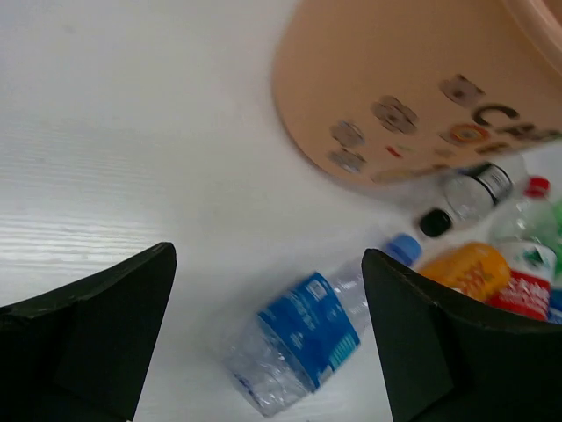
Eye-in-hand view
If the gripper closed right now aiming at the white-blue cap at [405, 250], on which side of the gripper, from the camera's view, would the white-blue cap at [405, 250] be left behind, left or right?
right
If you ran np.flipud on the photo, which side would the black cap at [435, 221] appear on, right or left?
right
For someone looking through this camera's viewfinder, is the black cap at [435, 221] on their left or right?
right
